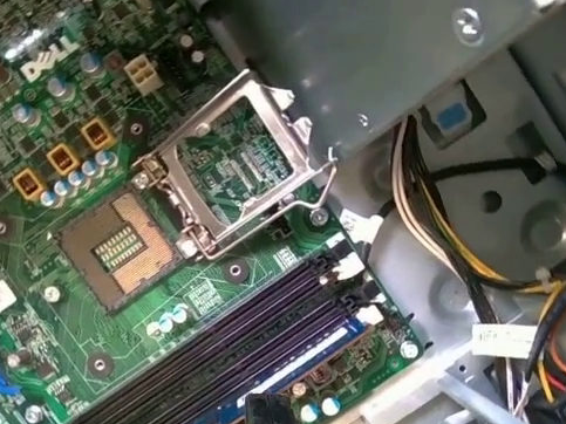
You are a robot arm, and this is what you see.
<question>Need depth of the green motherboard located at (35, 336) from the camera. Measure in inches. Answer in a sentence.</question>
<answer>In this image, the depth of the green motherboard located at (35, 336) is roughly 8.2 inches.</answer>
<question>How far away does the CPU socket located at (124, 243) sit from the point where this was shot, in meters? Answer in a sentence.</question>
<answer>The distance between the lens and the CPU socket located at (124, 243) is 0.205 meters.</answer>
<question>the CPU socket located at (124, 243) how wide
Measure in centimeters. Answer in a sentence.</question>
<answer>To fit around the CPU socket located at (124, 243), the fingers should spread 3.9 centimeters.</answer>
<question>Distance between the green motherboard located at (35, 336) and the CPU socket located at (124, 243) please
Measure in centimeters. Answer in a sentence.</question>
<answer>From the green motherboard located at (35, 336) to the CPU socket located at (124, 243) it is 5.9 centimeters.</answer>
